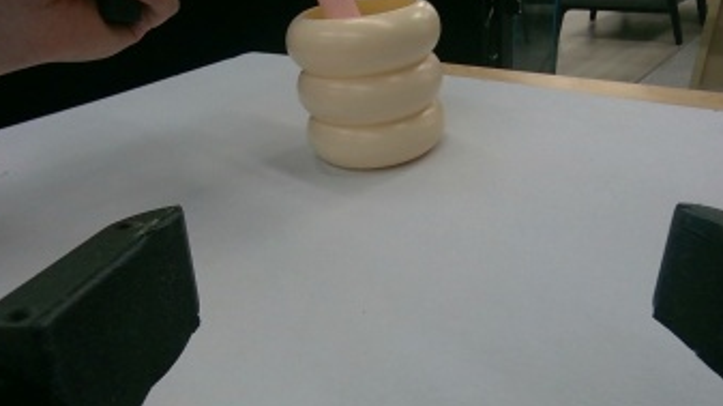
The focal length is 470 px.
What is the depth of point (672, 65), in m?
2.587
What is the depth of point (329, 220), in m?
0.279
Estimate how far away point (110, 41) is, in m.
0.301
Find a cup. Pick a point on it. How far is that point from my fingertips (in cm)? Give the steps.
Where the fingertips would meet: at (428, 257), depth ≈ 11.2 cm
Cup: at (370, 78), depth ≈ 29.1 cm
Ahead = object depth - fingertip depth = 29.1 - 11.2 = 17.9 cm
Right of the fingertips ≈ -2.2 cm
Down from the fingertips ≈ -10.1 cm
Total distance = √(ahead² + right² + down²) = √(17.9² + (-2.2)² + (-10.1)²) = 20.7 cm
